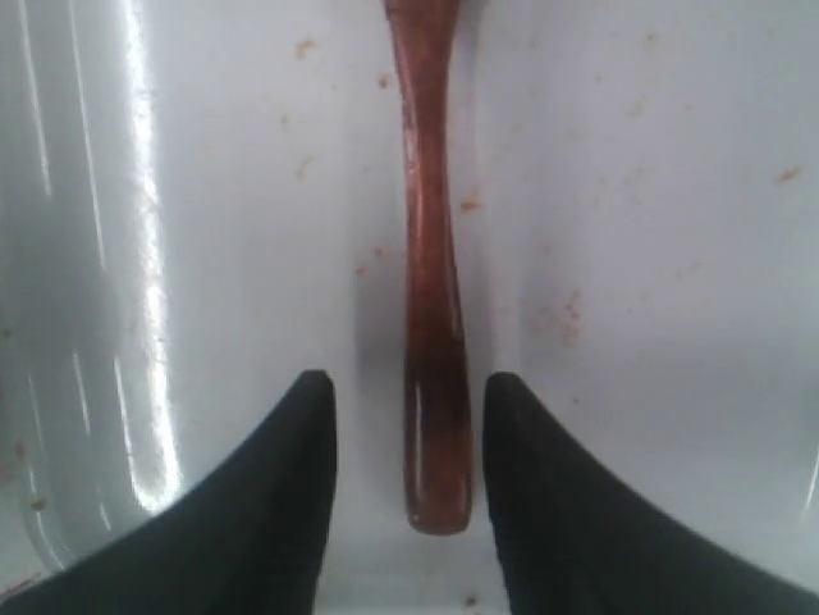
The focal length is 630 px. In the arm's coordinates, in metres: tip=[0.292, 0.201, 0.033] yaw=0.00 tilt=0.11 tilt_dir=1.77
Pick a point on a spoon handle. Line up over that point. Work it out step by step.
Spoon handle: at (428, 458)
Going straight down, the gripper lands at: (406, 394)
Gap right in the image ≈ 0.005 m
Gap up in the image ≈ -0.007 m
Image right, in the arm's axes = (cos(yaw), sin(yaw)) = (cos(0.00), sin(0.00)) = (1.000, 0.000)
Image up, in the arm's axes = (-sin(yaw), cos(yaw)) = (0.000, 1.000)
Move = gap right × image right + gap up × image up = 0.005 × (1.000, 0.000) + (-0.007) × (0.000, 1.000) = (0.005, -0.007) m
Goal = tip + move = (0.292, 0.201) + (0.005, -0.007) = (0.297, 0.194) m
Distance to move = √(0.005² + (-0.007)²) = 0.009 m
Lined up before the move (within 0.02 m)? 0.009 < 0.02, so yes
